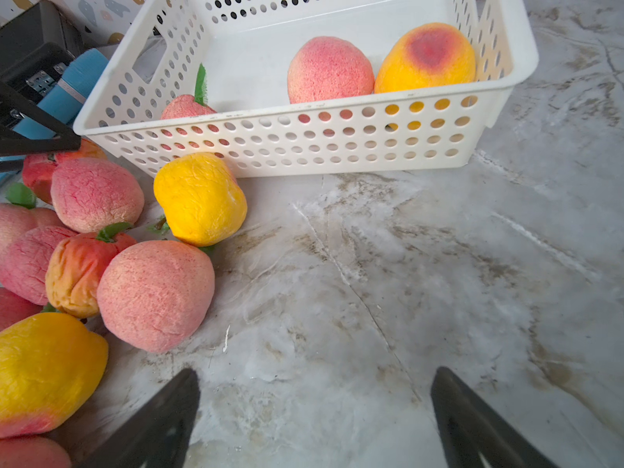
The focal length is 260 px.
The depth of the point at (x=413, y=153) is 20cm.
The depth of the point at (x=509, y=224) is 19cm.
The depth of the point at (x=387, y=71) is 19cm.
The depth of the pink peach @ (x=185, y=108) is 24cm.
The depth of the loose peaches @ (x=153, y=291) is 17cm.
